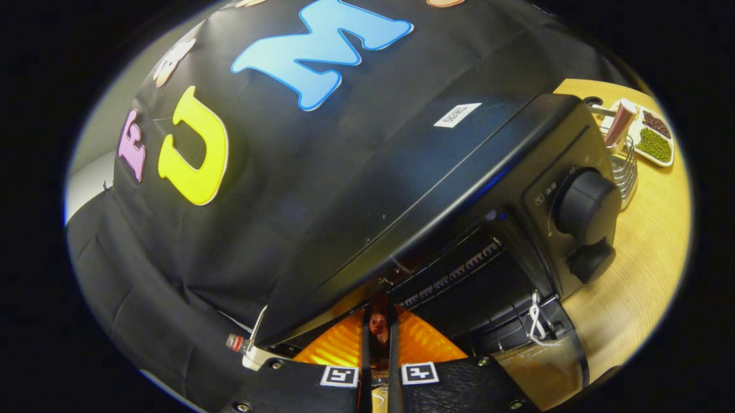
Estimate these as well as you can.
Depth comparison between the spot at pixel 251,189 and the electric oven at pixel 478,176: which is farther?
The spot at pixel 251,189

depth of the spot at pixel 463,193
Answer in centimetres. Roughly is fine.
Around 7 centimetres

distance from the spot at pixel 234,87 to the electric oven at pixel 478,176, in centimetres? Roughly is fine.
Around 53 centimetres

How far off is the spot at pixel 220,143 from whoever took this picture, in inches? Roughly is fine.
Around 15 inches

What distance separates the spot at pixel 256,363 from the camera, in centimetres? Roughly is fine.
Around 20 centimetres

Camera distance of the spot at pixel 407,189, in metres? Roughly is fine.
Around 0.11 metres

